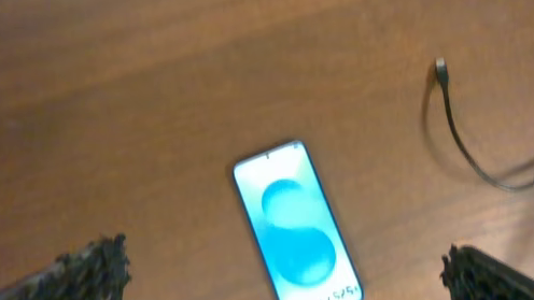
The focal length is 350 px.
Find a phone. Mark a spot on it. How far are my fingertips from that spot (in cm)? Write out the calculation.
Where the fingertips would meet: at (288, 261), depth ~ 9.5 cm
Phone: at (309, 266), depth ~ 32.0 cm
Forward = object depth - fingertip depth = 32.0 - 9.5 = 22.5 cm
Right of the fingertips ~ 1.7 cm
Down from the fingertips ~ 8.4 cm
Straight-line distance = sqrt(forward**2 + right**2 + down**2) = sqrt(22.5**2 + 1.7**2 + 8.4**2) = 24.1 cm
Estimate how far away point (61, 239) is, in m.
0.334
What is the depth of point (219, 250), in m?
0.330
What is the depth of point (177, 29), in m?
0.369
